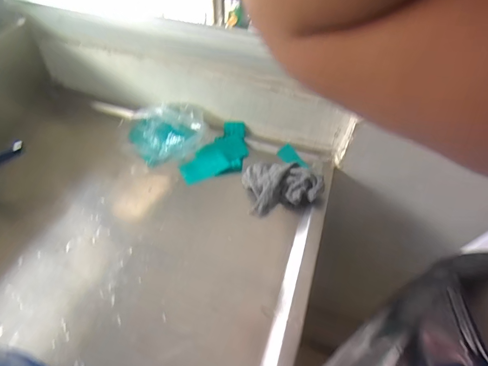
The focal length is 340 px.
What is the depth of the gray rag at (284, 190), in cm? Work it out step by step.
Opposite edges: (241, 183), (324, 183)
Real size ≈ 13.6 cm
Apparent size = 324 - 241 = 83 px
Depth = focal length · real size / apparent size = 340 · 13.6 / 83 = 55.7 cm
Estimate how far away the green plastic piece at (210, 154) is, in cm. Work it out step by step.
Opposite edges: (186, 183), (245, 126)
Real size ≈ 14.9 cm
Apparent size = √((245 - 186)² + (183 - 126)²) = 82 px
Depth = focal length · real size / apparent size = 340 · 14.9 / 82 = 61.8 cm
